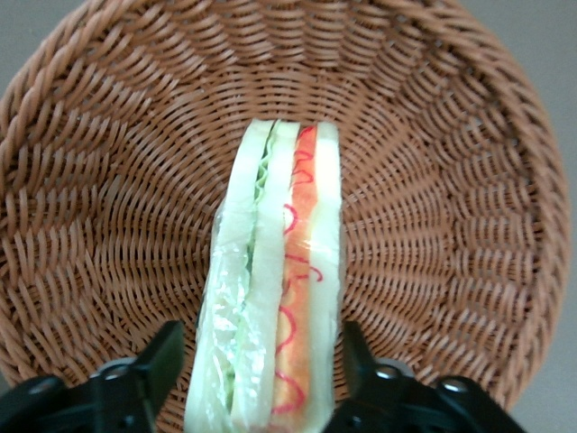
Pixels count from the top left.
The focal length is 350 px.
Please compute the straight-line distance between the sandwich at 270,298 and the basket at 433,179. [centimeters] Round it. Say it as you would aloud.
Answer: fourteen centimetres
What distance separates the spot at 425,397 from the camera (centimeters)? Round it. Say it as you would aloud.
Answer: eleven centimetres
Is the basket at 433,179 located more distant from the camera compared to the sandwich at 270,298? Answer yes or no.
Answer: yes
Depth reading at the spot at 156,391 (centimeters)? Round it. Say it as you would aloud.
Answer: twelve centimetres
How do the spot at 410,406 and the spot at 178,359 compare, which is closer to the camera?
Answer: the spot at 410,406
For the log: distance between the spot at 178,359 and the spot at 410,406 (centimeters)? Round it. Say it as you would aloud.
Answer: ten centimetres
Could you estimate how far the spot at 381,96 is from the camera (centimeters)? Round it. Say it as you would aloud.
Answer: twenty centimetres
